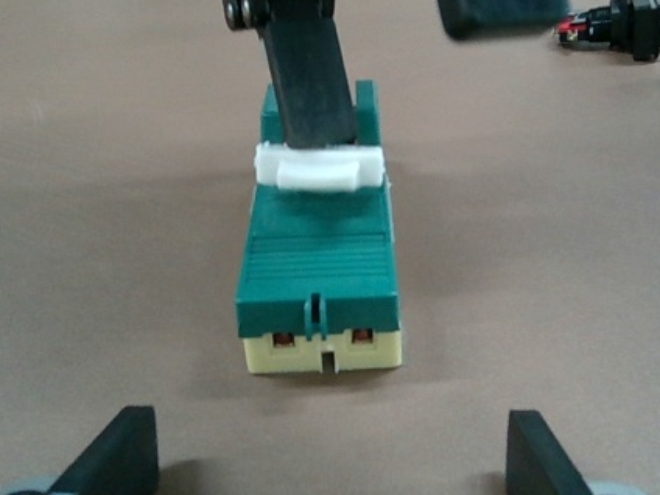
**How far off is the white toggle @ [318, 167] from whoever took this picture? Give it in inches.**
7.1 inches

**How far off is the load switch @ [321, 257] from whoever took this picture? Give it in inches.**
6.7 inches

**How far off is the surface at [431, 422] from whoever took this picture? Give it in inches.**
6.3 inches

